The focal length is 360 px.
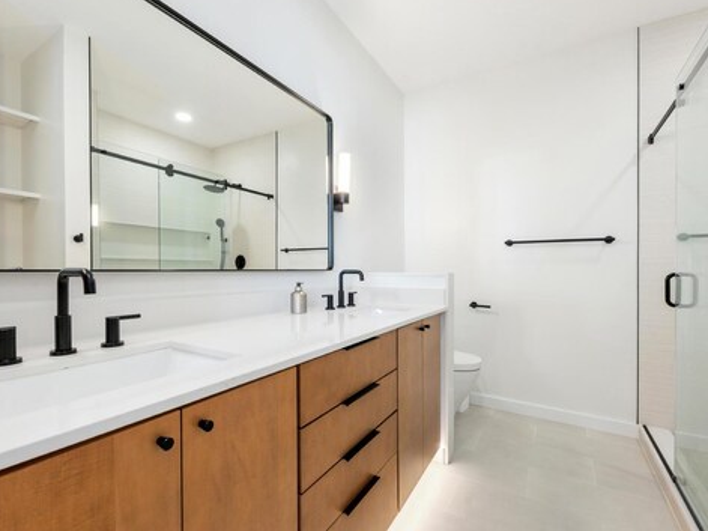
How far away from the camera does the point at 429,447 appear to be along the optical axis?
176 cm

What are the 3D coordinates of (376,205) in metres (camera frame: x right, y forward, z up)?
(0.16, 2.65, 0.43)

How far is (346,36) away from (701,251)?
2.17 metres

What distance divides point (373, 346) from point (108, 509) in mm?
830

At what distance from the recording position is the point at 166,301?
1200mm

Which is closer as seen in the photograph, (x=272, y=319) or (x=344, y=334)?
(x=344, y=334)

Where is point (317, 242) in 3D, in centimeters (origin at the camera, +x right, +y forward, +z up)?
(-20, 198, 12)

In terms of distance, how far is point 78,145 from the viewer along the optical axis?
3.27ft

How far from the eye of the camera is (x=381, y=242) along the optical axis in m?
2.70

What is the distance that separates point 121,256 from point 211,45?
88cm

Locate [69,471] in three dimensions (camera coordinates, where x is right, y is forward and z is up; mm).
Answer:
(-369, 454, -268)

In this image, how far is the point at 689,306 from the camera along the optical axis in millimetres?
1667

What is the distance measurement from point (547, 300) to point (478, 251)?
0.58 meters

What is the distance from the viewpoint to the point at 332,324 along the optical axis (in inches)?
53.7

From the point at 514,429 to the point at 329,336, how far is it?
191 cm

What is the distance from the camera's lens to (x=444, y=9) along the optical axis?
7.09 feet

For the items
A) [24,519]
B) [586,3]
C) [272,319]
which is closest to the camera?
[24,519]

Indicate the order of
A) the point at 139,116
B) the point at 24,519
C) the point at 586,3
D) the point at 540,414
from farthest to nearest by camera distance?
the point at 540,414 → the point at 586,3 → the point at 139,116 → the point at 24,519

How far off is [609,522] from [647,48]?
264 centimetres

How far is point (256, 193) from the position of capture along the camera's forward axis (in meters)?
1.58

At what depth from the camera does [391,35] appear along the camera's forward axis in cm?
238

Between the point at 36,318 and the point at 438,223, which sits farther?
the point at 438,223

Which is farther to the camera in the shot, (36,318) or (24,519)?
(36,318)
